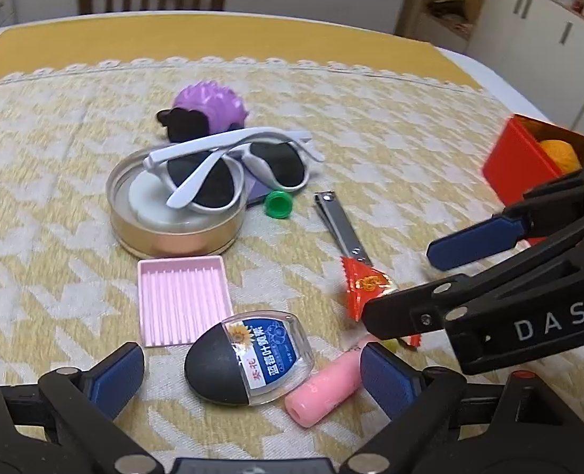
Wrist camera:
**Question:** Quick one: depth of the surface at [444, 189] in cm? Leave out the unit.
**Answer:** 30.2

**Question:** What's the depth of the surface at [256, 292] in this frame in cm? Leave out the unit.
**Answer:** 19.8

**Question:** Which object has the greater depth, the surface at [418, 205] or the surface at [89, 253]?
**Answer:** surface at [418, 205]

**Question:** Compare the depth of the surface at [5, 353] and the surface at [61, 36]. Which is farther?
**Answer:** surface at [61, 36]

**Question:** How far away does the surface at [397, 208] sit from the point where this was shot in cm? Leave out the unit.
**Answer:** 27.0

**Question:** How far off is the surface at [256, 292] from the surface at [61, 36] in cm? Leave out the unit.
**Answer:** 42.2

